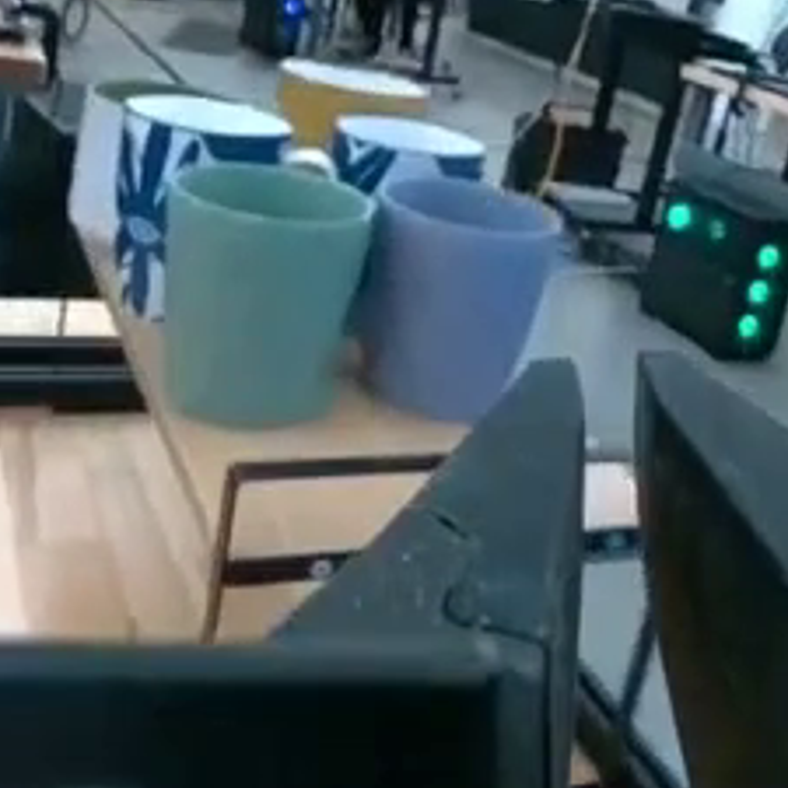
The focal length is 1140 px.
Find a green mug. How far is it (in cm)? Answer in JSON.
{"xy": [225, 285], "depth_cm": 46.9}
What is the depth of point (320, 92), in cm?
67.2
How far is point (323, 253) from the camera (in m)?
0.474
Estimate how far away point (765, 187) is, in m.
3.754
